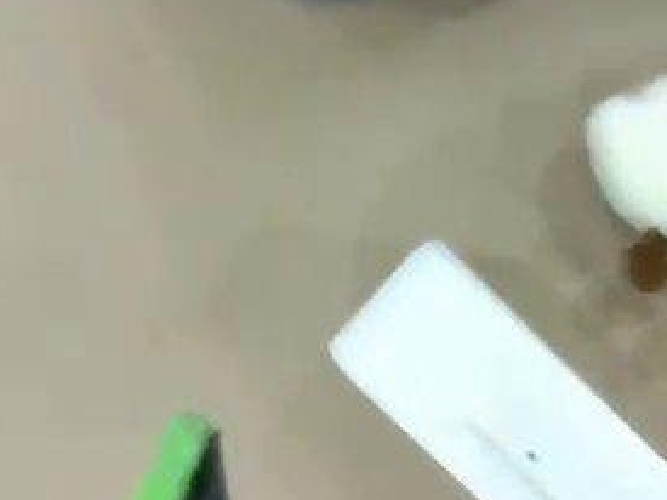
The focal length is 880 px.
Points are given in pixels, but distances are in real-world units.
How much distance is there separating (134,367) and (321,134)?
0.117m

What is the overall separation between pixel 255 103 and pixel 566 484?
0.187 m

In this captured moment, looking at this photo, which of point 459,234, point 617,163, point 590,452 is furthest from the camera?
point 459,234

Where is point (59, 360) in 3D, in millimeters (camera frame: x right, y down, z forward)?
(-112, 45, 346)

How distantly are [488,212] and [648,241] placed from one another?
0.208ft

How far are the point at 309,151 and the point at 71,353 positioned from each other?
0.125m

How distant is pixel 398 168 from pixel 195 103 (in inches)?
3.39

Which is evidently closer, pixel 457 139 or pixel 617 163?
pixel 617 163

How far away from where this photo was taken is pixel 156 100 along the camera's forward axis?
1.149 ft

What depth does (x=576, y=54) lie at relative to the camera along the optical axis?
1.089 feet

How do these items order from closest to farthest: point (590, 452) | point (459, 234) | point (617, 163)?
point (590, 452) < point (617, 163) < point (459, 234)

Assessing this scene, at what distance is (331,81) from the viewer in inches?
13.49

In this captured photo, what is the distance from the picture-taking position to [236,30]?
0.349 m

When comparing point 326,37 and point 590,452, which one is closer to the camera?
point 590,452

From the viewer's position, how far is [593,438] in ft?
0.828

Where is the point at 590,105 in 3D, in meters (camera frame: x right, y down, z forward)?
(0.099, -0.056, 0.329)

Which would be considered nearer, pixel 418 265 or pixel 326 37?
pixel 418 265

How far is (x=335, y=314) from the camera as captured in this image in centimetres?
33.4

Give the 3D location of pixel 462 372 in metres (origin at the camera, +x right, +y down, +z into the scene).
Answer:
(0.038, 0.037, 0.260)

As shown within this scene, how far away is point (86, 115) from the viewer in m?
0.354

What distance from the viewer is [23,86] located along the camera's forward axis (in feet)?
1.176

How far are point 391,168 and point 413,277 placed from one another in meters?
0.079

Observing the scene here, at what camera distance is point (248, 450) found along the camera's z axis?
1.096 feet
